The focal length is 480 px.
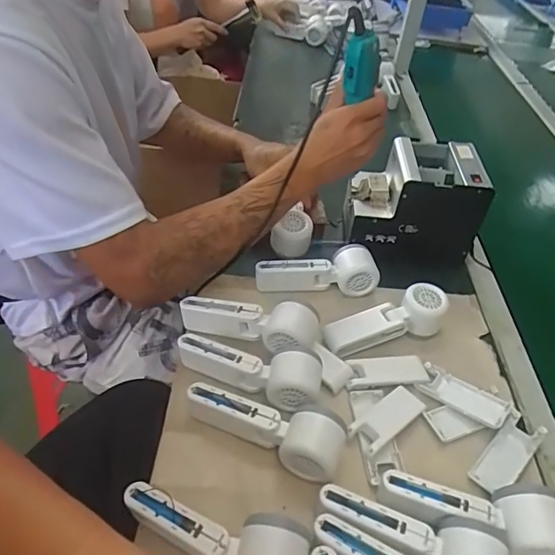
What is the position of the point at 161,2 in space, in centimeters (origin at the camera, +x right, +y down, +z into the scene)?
(-32.9, -78.3, 135.8)

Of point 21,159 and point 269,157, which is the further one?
point 269,157

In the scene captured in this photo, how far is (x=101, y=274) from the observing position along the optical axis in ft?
1.837

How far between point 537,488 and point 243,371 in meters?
0.306

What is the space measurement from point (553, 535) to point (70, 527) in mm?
396

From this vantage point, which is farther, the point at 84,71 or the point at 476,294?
the point at 476,294

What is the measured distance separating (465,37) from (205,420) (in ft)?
5.223

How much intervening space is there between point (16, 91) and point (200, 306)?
0.293 metres

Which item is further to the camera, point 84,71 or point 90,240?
point 84,71

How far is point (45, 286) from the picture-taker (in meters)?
0.712

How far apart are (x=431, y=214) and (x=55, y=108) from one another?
0.490 meters

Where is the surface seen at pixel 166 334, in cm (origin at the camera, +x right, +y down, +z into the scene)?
(-18.8, 9.6, 80.7)

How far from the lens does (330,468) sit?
0.458 m

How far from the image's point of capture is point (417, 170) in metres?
0.697

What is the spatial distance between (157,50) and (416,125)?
2.426 feet

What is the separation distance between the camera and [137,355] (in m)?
0.782

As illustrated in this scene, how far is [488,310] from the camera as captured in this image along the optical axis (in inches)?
26.57

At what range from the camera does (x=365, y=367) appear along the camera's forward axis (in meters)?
0.584

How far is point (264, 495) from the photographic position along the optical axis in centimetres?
46.7

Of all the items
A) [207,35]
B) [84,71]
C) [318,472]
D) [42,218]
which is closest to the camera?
[318,472]

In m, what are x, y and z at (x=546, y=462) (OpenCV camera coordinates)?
(0.294, 0.202, 0.521)

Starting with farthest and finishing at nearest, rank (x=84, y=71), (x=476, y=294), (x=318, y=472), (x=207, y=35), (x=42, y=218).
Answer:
(x=207, y=35) → (x=476, y=294) → (x=84, y=71) → (x=42, y=218) → (x=318, y=472)

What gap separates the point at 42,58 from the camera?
1.542 ft
